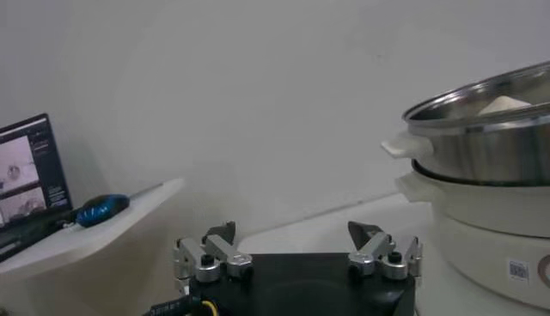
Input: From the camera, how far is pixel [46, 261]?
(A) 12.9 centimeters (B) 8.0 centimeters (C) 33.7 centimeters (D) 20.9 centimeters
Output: C
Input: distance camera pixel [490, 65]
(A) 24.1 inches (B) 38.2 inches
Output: A
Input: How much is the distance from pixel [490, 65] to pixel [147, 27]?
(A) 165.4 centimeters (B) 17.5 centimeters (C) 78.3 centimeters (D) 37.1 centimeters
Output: C
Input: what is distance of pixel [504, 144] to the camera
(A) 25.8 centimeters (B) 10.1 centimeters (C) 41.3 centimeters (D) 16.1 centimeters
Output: A
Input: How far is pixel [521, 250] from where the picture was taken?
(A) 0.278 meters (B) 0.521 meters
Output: A
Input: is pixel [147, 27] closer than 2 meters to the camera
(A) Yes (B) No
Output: A
